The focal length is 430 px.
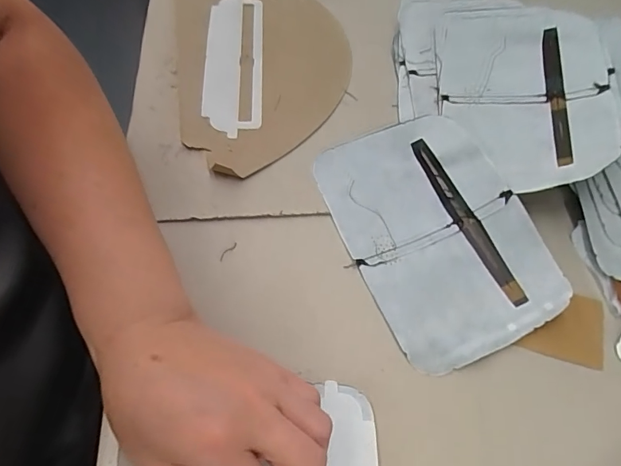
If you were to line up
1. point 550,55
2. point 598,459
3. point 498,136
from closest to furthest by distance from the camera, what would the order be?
1. point 598,459
2. point 498,136
3. point 550,55

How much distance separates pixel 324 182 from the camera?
0.349 meters

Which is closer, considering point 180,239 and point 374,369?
point 374,369

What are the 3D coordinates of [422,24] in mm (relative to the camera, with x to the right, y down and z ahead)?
(116, -214, 436)

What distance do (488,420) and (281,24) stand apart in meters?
0.416

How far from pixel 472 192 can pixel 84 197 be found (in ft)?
0.866

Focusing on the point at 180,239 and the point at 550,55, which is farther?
the point at 550,55

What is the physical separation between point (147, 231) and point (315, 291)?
117mm

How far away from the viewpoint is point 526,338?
0.287 m

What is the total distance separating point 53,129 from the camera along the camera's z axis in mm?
262

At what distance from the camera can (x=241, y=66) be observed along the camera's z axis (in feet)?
1.385

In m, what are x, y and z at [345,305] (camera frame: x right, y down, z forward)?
(0.025, 0.051, 0.305)

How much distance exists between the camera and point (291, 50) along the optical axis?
43.8 centimetres

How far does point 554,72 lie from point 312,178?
0.771ft

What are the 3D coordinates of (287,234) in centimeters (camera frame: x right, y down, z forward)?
(-1.7, 0.1, 33.4)

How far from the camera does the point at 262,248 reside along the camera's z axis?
32.6cm

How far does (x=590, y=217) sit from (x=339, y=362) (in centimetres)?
22.4

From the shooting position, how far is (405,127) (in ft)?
1.207

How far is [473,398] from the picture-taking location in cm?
27.4

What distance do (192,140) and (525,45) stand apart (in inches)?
12.43

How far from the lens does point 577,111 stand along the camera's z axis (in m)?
0.333

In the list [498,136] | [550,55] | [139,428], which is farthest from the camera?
[550,55]
